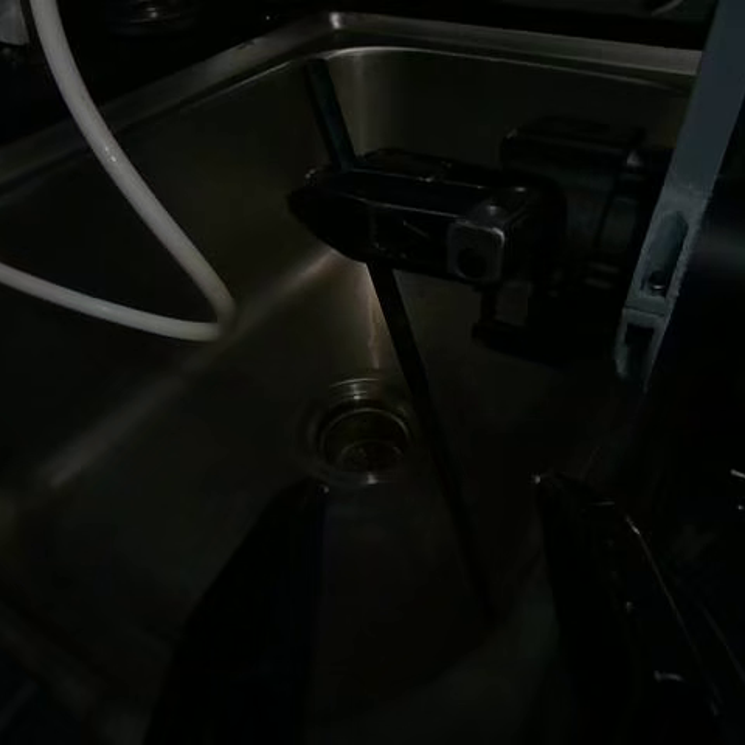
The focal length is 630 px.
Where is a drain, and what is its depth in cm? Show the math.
Location: (359, 430)
Edges: (304, 437), (415, 427)
Apparent span = √((415 − 304)² + (437 − 427)²) = 111 px
Physical span ≈ 8.3 cm
Depth = focal length × physical span ÷ apparent span = 630 × 8.3 ÷ 111 = 47.1 cm
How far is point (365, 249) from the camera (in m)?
0.167
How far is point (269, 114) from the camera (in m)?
0.494
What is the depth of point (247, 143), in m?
0.487
